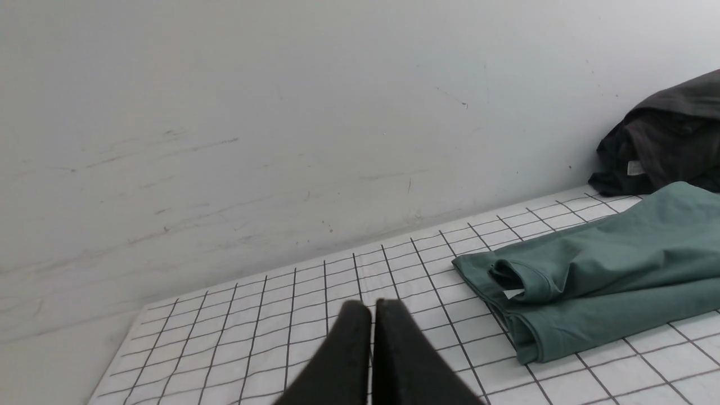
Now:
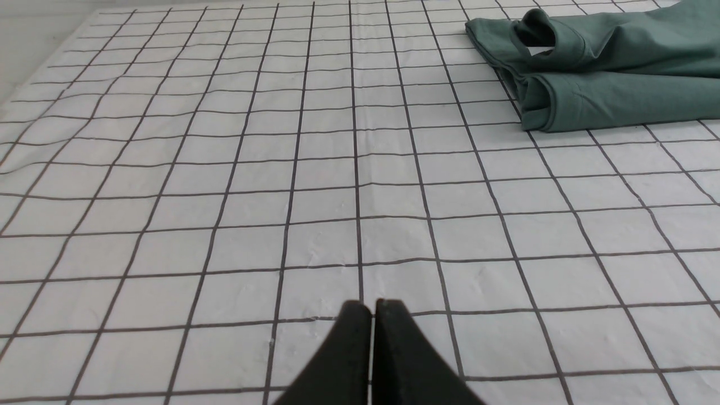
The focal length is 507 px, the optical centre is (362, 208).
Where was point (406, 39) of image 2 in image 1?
[405, 284]
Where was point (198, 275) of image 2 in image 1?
out of view
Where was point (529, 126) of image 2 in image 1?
[525, 361]
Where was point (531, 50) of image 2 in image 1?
[507, 294]
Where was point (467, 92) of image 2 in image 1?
[466, 331]
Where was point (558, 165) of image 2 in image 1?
[557, 397]
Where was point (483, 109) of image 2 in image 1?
[483, 347]
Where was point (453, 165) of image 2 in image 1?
out of view
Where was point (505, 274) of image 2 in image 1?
out of view
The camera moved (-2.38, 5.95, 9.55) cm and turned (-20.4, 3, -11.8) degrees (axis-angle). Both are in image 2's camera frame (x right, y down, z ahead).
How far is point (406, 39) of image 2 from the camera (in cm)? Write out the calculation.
In image 1: (405, 284)
Lens distortion: small
Without the rotation = (405, 284) rotated by (20.4, -3, 11.8) degrees = (381, 107)
Shift in y = 107 - 39 = 68 px
Pixels from centre = 107 - 208 = -101 px
Depth = (focal length · move down - pixels from centre · move ahead) / shift = (507 · 5.95 - (-101) · 9.55) / 68 = (3016.65 - (-964.55)) / 68 = 3981.2 / 68 = 58.5 cm
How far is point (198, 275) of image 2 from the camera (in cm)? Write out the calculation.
In image 1: out of view, so can't triangulate
Depth ≈ 31.2 cm
